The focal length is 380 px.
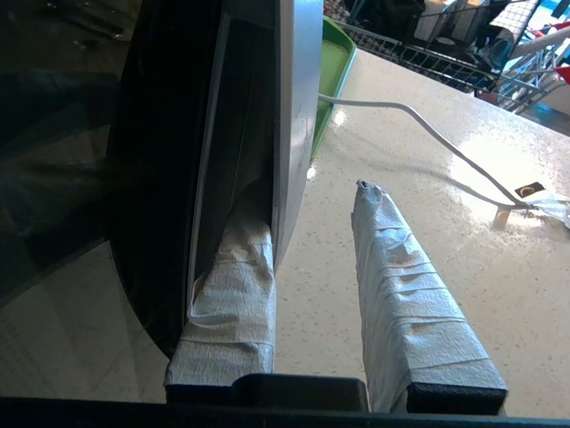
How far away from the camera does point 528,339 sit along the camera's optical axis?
1.115ft

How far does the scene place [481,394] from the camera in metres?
0.07

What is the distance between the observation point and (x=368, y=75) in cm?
55.8

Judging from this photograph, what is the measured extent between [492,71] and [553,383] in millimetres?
853

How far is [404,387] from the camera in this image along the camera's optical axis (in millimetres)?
69

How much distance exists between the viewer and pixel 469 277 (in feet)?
1.20

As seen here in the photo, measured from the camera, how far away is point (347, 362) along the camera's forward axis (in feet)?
0.88

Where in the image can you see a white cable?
(460, 154)

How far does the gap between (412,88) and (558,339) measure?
377 millimetres

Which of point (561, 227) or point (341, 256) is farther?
point (561, 227)

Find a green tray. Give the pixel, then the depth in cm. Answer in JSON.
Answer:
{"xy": [335, 66], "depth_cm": 53.7}

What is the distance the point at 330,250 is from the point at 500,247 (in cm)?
20.3

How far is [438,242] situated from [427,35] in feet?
2.31

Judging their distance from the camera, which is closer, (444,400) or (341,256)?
(444,400)

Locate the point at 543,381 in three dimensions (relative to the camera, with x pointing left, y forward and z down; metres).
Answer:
(-0.214, 0.314, 0.138)

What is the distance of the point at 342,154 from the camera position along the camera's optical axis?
423 millimetres

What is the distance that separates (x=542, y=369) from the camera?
323 millimetres

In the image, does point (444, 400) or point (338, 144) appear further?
point (338, 144)

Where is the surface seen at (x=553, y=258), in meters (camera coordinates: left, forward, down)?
(-0.295, 0.419, 0.049)
